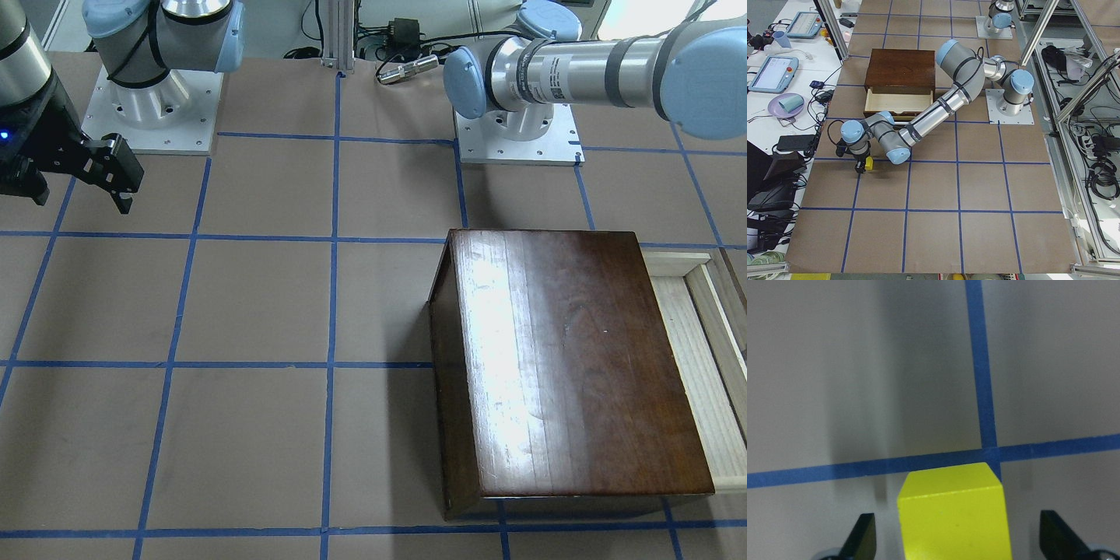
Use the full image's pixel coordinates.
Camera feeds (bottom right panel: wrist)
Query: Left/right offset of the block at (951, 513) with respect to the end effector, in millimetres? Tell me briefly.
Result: For the block at (951, 513): 4 mm to the left.
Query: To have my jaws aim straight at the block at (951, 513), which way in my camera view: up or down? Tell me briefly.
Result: Up, as the camera sees it.
